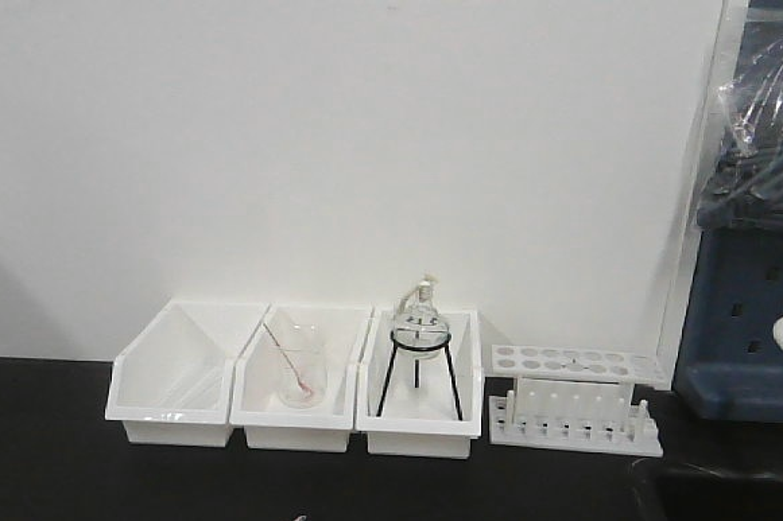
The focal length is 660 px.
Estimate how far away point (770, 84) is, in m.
0.789
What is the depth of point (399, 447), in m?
0.845
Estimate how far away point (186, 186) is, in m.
0.949
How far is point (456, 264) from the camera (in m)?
0.962
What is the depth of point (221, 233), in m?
0.973
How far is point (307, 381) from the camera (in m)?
0.968
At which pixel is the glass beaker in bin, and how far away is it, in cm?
(302, 349), 101.5 cm
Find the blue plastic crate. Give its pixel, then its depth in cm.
(760, 259), 89.3 cm
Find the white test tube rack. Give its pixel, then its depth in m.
(561, 397), 0.900 m
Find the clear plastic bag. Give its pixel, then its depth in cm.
(768, 171), 79.0 cm
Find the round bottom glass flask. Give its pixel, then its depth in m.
(421, 331), 0.904 m
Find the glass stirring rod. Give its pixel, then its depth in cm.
(303, 385), 96.6 cm
